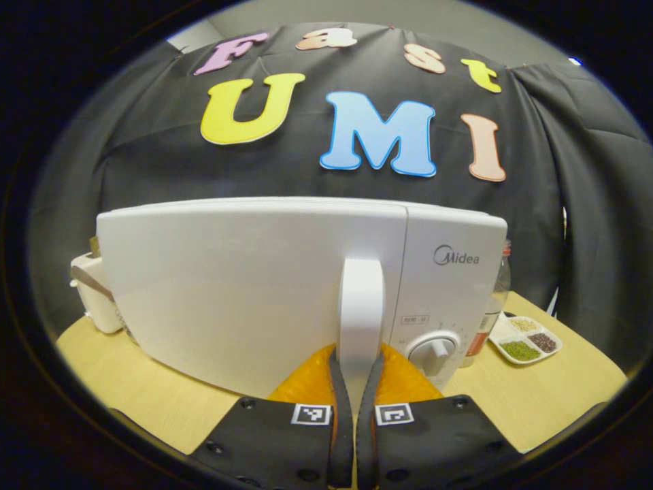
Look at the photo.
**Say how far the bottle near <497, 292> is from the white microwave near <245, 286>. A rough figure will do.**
0.28m.

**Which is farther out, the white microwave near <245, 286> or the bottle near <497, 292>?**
The bottle.

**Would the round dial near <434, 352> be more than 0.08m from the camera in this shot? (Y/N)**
Y.

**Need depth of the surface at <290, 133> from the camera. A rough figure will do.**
0.58m.

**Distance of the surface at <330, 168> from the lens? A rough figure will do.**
0.61m.

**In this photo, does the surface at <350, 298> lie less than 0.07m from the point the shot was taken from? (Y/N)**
N.

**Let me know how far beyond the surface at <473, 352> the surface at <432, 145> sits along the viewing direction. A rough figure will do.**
0.36m.

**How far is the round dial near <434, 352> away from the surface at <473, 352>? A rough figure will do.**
0.21m.

